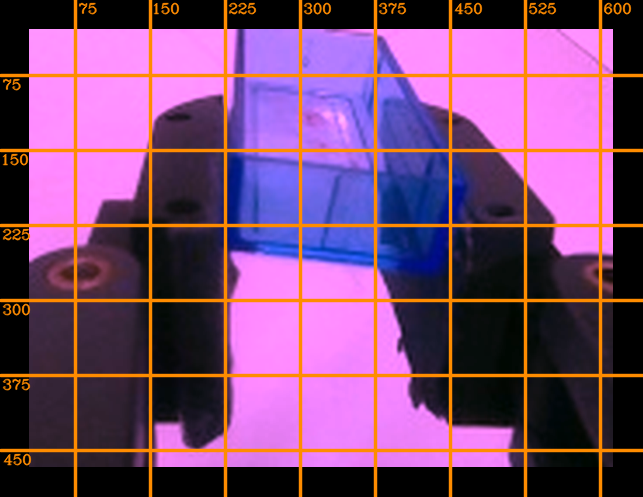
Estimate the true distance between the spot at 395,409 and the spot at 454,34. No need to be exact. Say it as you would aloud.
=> five inches
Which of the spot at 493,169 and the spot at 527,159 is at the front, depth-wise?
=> the spot at 493,169
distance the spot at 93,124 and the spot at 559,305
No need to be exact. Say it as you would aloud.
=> six inches
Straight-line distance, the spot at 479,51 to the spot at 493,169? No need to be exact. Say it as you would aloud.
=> six inches
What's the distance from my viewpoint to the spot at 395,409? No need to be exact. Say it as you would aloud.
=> seven inches
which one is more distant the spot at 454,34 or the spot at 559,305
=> the spot at 454,34
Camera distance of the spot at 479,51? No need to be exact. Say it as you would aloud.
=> nine inches
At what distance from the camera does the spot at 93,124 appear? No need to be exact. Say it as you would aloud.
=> eight inches
